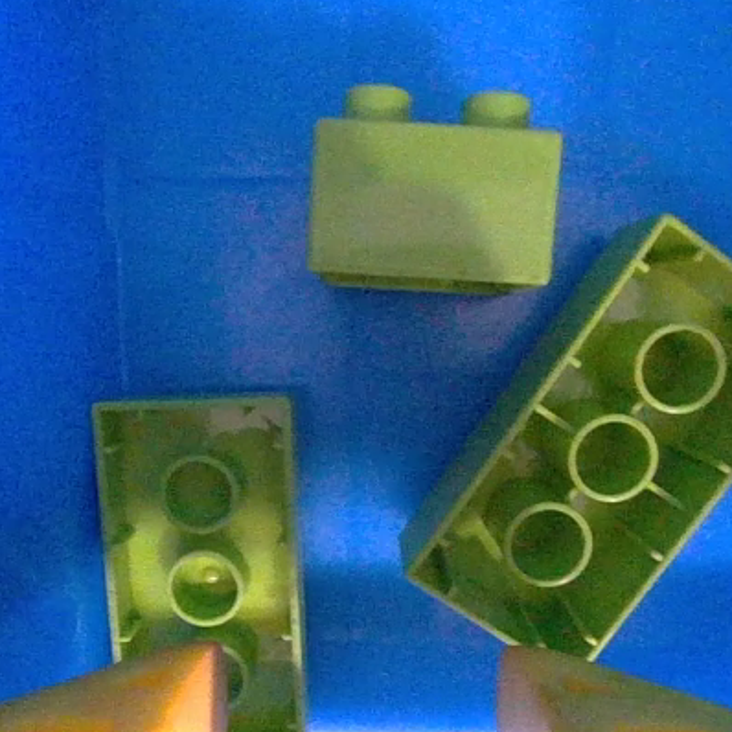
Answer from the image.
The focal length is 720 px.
**Question:** Alignment to the lime green brick at pixel x=446, y=208, two components please: lateral and vertical. Answer in centimetres.
**Answer:** 1.1 cm to the right, then 5.5 cm up

**Question:** For alignment with the lime green lego at pixel x=674, y=361, would you move the gripper left or right?
**Answer:** right

**Question:** What's the remaining forward stroke to the lime green lego at pixel x=674, y=361? Answer in centimetres.
**Answer:** about 3.7 cm

